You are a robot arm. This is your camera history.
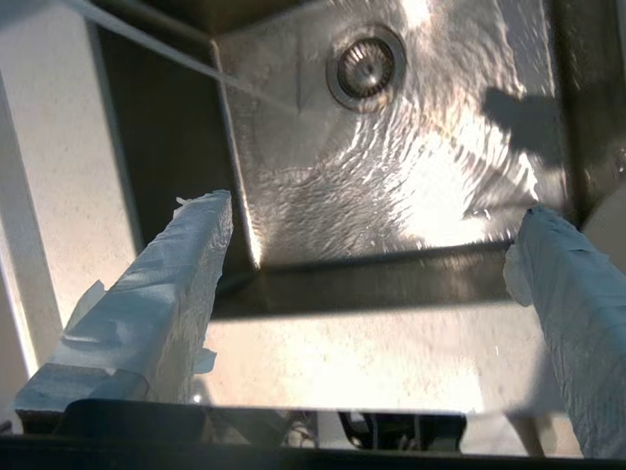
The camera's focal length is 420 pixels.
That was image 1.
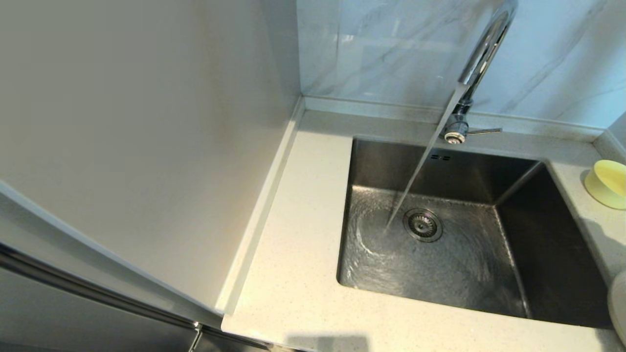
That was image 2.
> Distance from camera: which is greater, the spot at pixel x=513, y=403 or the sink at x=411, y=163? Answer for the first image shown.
the sink at x=411, y=163
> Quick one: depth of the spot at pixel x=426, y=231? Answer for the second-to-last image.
0.589 m
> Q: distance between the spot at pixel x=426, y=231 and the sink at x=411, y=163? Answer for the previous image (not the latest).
0.097 m
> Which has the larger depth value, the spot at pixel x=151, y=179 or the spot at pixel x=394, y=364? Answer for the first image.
the spot at pixel x=151, y=179
